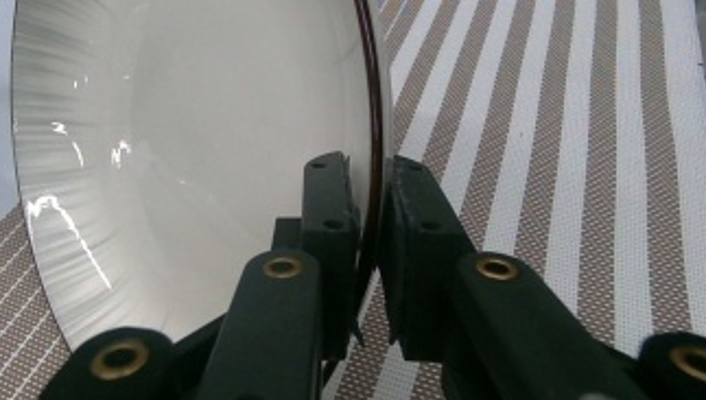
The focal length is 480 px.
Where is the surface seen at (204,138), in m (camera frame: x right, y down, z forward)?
(-0.051, -0.021, 0.158)

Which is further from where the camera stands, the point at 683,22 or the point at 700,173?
the point at 683,22

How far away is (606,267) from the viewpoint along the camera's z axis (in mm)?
174

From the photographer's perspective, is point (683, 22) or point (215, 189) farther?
point (683, 22)

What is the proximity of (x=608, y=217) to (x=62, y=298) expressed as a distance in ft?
0.692

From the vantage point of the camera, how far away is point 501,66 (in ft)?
0.834

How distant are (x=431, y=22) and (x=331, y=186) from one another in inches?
9.07

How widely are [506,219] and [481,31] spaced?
0.138 m

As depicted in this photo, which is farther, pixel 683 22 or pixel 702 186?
pixel 683 22

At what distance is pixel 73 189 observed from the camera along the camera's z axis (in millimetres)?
182

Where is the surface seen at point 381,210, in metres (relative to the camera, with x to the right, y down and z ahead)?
(0.005, 0.002, 0.089)

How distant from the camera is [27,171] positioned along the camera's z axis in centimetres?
18.0

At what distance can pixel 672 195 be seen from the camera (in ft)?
0.631

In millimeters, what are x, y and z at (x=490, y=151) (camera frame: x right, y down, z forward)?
(61, -22, 215)

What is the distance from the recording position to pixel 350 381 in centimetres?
15.5

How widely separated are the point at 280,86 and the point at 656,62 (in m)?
0.214

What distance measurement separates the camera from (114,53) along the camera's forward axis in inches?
6.74

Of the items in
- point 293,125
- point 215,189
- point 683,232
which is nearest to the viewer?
point 293,125

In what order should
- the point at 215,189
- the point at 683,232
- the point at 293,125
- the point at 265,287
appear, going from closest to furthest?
the point at 265,287, the point at 293,125, the point at 215,189, the point at 683,232

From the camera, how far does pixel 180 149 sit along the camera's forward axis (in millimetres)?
165

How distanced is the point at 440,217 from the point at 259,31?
78 millimetres

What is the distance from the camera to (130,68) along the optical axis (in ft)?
0.561

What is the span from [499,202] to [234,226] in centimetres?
10.7
